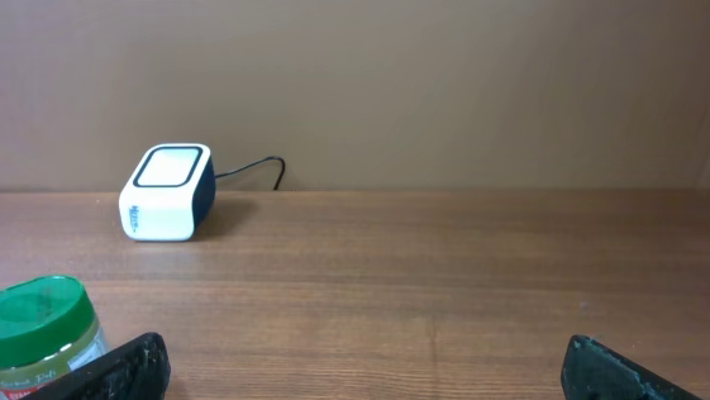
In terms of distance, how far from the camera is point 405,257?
0.469 m

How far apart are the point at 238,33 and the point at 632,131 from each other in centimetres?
58.6

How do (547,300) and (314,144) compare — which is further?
(314,144)

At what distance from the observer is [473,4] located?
536 mm

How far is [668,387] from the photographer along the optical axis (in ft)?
0.216

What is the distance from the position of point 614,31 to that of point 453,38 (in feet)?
0.713

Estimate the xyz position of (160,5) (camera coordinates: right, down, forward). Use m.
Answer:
(-0.258, -0.258, 0.550)

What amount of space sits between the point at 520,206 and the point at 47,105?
0.707 m

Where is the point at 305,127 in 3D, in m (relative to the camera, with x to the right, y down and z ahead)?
(-0.072, -0.108, 0.613)

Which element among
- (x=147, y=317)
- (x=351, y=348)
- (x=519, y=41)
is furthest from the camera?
(x=519, y=41)

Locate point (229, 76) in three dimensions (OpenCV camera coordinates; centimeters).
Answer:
(-17.7, -17.5, 58.6)

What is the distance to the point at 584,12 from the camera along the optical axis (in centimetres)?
53.4

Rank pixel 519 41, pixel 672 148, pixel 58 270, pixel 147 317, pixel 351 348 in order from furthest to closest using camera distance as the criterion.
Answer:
pixel 672 148 > pixel 519 41 > pixel 58 270 > pixel 147 317 > pixel 351 348

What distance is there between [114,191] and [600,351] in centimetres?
73.4

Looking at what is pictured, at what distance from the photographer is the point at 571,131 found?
1.975 ft

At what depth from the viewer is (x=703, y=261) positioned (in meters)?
0.451

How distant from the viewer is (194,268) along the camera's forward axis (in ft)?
1.498

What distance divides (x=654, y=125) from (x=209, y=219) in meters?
0.659

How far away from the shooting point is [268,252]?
0.483 meters

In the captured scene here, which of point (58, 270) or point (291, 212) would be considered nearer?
point (58, 270)

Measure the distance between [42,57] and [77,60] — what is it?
0.163 ft

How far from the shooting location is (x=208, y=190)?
549 millimetres

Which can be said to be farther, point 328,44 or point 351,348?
point 328,44
